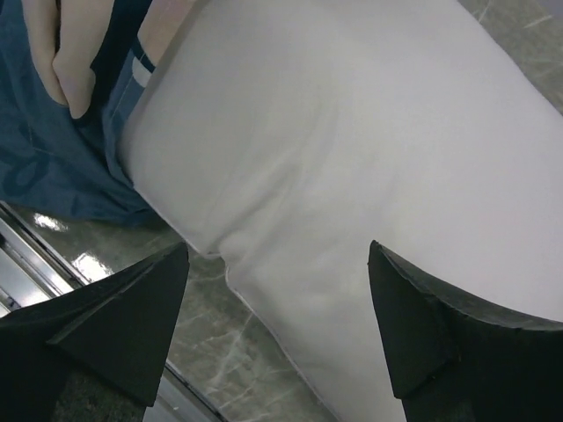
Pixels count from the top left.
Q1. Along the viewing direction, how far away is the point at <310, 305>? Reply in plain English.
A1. Maybe 20.1 centimeters.

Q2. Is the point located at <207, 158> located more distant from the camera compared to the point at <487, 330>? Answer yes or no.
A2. yes

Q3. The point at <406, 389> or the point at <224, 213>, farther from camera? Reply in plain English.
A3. The point at <224, 213>, it's more distant.

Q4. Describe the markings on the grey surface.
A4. It has mottled, marble-like markings with lighter streaks.

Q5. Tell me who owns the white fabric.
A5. I can't tell who owns it from the photo.

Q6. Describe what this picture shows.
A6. Two dark gripper fingers reach over a white piece of fabric on a grey surface, with blue material and what looks like part of a hand at the upper left.

